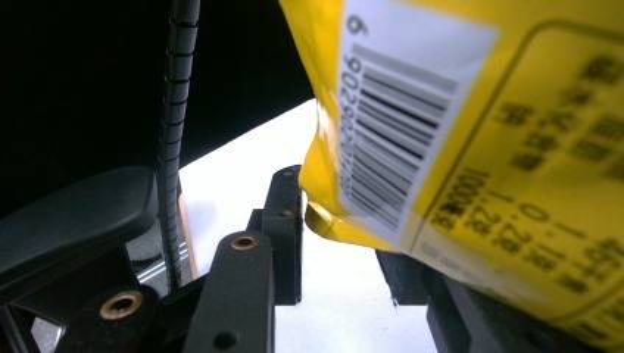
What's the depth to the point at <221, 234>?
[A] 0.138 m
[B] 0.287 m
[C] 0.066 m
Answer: B
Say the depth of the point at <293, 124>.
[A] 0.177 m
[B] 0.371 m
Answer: B
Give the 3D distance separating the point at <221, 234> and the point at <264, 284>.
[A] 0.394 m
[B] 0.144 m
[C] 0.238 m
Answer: C
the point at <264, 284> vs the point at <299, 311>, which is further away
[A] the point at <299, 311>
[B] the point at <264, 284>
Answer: A
